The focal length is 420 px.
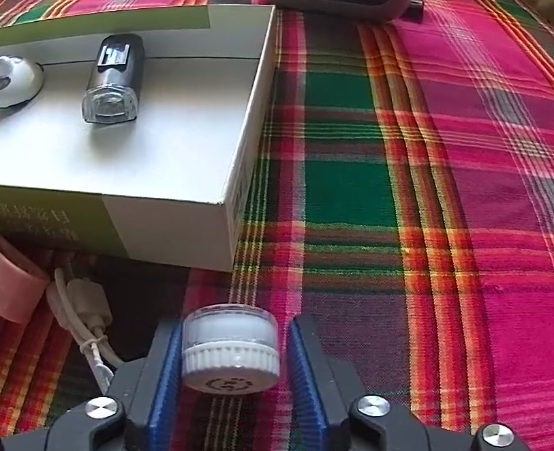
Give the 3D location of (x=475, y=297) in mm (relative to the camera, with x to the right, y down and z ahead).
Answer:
(73, 26, 140)

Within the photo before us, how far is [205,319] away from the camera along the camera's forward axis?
0.109 meters

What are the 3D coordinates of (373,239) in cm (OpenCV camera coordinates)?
(3.6, 0.5, 15.5)

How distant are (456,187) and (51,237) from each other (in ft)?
0.550

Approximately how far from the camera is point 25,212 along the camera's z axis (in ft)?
0.426

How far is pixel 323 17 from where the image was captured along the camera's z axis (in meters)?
0.274

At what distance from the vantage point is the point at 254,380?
0.106 m

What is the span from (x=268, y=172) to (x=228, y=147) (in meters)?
0.023

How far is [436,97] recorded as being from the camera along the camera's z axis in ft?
0.709

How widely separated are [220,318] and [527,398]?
0.348 feet

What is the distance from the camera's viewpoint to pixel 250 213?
0.162 m

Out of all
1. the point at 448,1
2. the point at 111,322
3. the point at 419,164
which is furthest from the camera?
the point at 448,1

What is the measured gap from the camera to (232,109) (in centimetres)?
20.0

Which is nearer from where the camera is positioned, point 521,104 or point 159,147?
point 159,147

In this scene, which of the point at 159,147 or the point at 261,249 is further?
the point at 159,147

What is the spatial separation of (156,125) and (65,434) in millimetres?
158

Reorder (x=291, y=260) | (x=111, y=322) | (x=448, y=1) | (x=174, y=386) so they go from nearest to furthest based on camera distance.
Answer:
1. (x=174, y=386)
2. (x=111, y=322)
3. (x=291, y=260)
4. (x=448, y=1)

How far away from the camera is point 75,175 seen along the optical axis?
0.174 m

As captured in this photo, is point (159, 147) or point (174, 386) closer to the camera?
point (174, 386)

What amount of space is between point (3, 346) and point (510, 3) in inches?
19.80

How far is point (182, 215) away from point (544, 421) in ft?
0.453

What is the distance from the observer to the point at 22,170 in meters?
0.177

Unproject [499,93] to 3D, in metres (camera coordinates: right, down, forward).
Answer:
(0.140, -0.080, 0.224)
